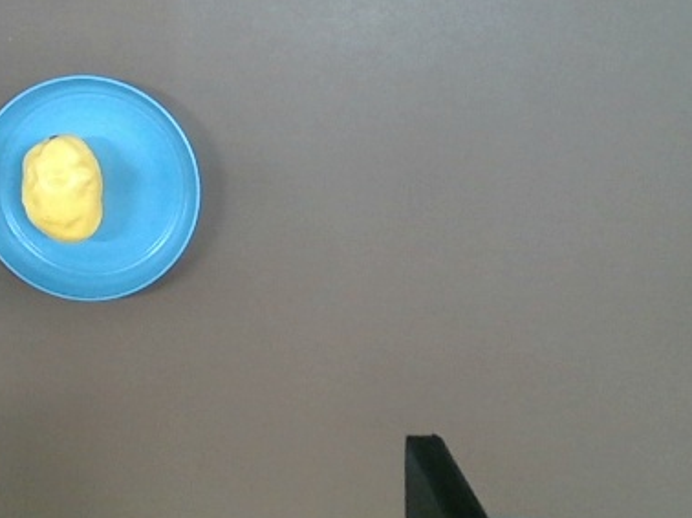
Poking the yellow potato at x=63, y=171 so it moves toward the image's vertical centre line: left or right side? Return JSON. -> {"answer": "left"}
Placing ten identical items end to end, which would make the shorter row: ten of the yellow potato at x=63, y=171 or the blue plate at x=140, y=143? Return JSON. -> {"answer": "the yellow potato"}
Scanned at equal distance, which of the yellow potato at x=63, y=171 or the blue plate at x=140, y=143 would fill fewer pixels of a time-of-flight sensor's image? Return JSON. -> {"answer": "the yellow potato"}
